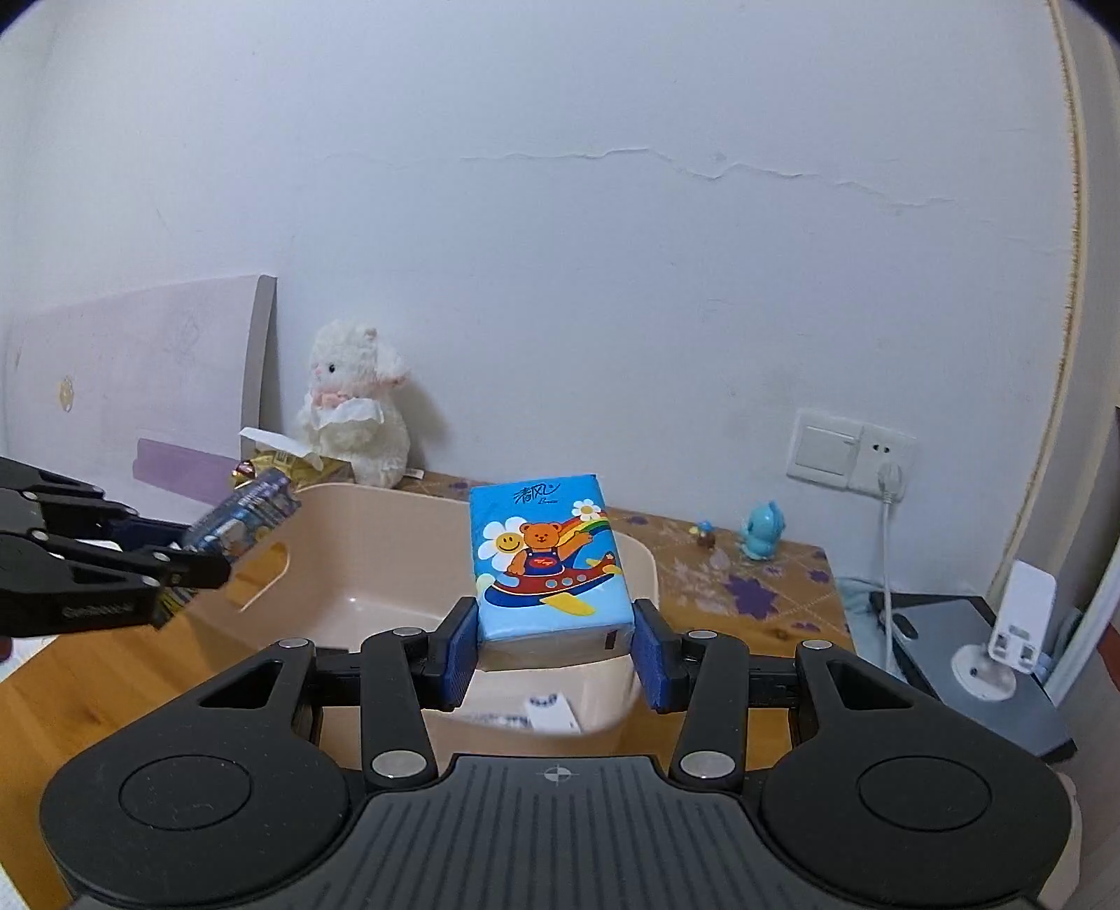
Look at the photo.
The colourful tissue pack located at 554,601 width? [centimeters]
approximately 4.0 centimeters
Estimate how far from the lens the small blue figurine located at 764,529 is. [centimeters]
approximately 57.8 centimeters
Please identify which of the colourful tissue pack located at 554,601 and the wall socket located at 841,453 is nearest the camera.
the colourful tissue pack
